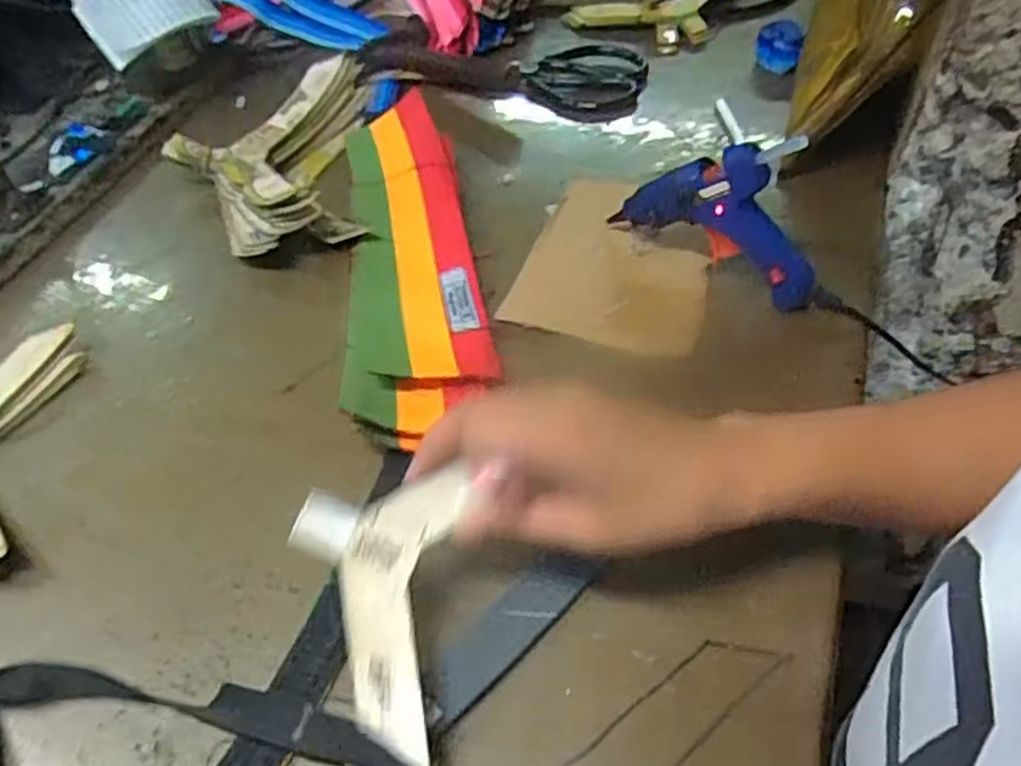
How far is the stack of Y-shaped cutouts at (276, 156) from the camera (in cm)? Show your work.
Opposite edges: (162, 156), (352, 60)
Actual span ≈ 17.0 cm
Span in pixels = √((352 - 162)² + (156 - 60)²) = 213 px
Focal length ≈ 770 px
Depth = focal length · actual span / span in pixels = 770 · 17.0 / 213 = 61.5 cm
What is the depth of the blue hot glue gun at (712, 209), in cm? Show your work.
Opposite edges: (608, 218), (811, 300)
Actual span ≈ 13.8 cm
Span in pixels = √((811 - 608)² + (300 - 218)²) = 219 px
Depth = focal length · actual span / span in pixels = 770 · 13.8 / 219 = 48.5 cm
